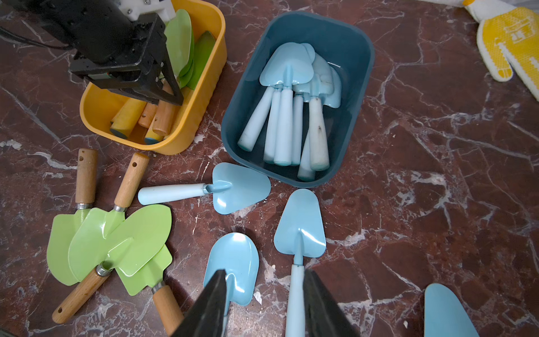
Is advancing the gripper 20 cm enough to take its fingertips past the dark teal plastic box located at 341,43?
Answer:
nope
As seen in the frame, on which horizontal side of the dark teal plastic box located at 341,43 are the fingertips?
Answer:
left
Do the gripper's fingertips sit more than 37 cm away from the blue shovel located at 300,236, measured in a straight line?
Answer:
nope
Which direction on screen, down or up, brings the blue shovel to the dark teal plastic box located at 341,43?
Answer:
up
